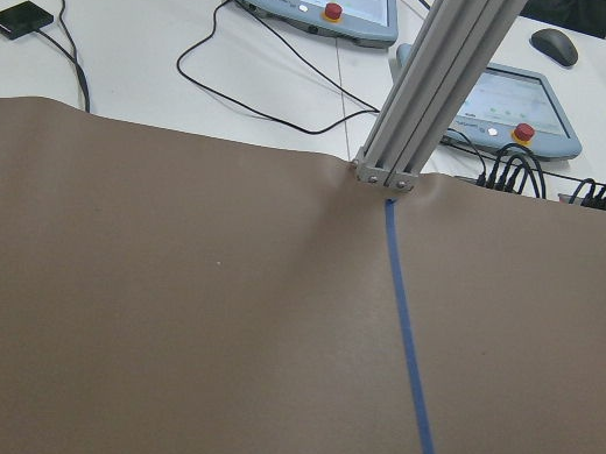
The distance from the camera to point [251, 272] is 47.5 cm.
From where the picture was taken, point [338, 274] is about 49.9 cm away.
Comparing point [594, 267] and point [400, 350], the more distant object is point [594, 267].
Point [439, 214] lies at roughly 58.2 cm from the camera.
